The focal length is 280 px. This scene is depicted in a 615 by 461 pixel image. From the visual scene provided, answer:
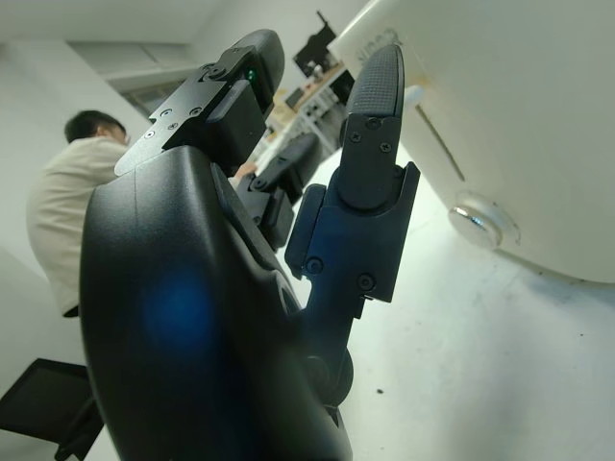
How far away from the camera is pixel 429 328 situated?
0.502 feet

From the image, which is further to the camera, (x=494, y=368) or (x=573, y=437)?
(x=494, y=368)

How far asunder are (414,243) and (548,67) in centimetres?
15.2

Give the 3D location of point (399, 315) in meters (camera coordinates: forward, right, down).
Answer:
(0.174, 0.061, 0.057)

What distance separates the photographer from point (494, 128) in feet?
0.301

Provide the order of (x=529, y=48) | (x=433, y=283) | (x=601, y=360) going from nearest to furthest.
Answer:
(x=529, y=48), (x=601, y=360), (x=433, y=283)

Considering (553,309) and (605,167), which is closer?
(605,167)

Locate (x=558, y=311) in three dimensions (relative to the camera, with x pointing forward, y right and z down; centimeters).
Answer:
(11.7, 10.8, 3.7)

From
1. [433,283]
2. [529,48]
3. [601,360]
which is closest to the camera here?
[529,48]

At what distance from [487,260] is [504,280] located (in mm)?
16

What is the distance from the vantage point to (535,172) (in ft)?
0.305

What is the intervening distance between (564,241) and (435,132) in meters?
0.062

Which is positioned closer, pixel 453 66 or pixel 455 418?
pixel 453 66

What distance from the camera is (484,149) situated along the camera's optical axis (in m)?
0.100

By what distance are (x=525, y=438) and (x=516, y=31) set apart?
129 millimetres

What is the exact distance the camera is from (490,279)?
14.7 centimetres

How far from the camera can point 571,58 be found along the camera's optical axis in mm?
66

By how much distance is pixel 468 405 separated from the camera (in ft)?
0.384

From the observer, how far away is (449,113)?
10.1 cm

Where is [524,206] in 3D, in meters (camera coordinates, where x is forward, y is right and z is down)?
(0.106, 0.083, -0.006)

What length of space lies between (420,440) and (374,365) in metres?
0.045

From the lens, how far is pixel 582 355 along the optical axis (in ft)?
0.333

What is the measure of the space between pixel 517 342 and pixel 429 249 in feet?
0.268
